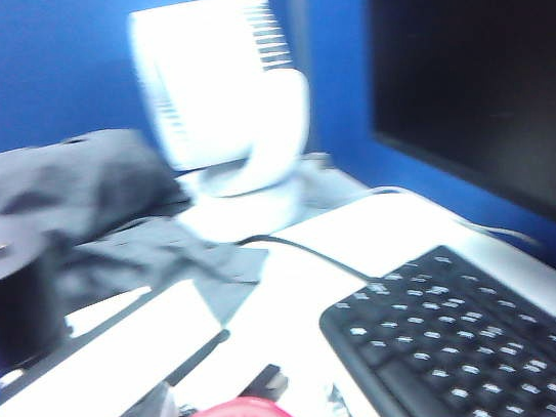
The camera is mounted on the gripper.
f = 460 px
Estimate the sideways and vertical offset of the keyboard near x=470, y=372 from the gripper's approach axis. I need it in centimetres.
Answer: right 12.6 centimetres, down 17.3 centimetres
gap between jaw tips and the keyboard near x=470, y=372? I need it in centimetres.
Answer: approximately 26.2 centimetres
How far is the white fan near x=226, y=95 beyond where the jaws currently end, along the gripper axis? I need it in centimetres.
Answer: approximately 42.0 centimetres
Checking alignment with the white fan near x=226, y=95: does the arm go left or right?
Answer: left
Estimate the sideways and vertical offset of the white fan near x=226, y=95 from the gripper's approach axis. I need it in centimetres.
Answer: left 6.7 centimetres, down 7.1 centimetres
